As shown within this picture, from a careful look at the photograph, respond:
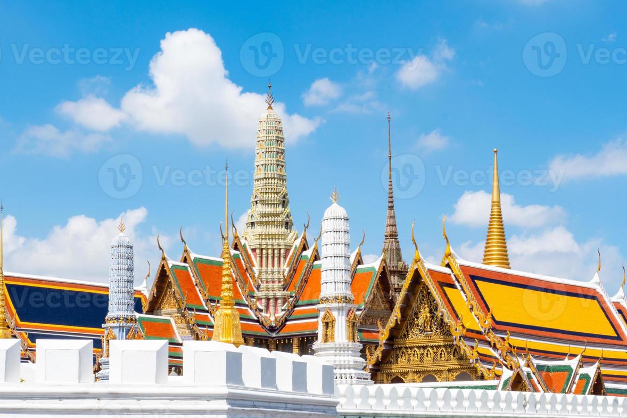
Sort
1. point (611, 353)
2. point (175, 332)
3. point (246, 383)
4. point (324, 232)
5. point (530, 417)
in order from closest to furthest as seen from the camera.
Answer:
point (246, 383) → point (530, 417) → point (324, 232) → point (611, 353) → point (175, 332)

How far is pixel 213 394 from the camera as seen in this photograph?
42.1 ft

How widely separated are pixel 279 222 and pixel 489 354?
60.2ft

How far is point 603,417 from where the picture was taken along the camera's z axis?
939 inches

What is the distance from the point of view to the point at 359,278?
1618 inches

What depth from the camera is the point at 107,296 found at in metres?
47.5

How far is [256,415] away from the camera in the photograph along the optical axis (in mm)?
13406

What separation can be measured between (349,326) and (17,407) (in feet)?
46.6

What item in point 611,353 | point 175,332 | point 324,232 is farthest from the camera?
point 175,332

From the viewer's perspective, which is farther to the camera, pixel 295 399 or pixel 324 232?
pixel 324 232

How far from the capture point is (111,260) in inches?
1553

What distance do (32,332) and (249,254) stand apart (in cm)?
832

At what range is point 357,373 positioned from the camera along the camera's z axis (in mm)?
25873

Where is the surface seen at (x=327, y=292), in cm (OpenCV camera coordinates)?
(31, 182, 2677)

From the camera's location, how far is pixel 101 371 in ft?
110

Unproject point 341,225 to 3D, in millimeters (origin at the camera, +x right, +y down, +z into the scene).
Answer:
(641, 372, 27439)

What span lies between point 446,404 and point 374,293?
63.7 feet

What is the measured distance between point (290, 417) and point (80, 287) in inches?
1331

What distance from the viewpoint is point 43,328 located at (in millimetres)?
44037

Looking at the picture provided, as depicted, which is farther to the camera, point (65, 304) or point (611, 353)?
point (65, 304)

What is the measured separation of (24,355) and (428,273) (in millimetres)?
19268

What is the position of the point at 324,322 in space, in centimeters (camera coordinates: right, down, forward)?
(24, 247, 2654)

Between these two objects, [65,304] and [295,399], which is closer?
[295,399]
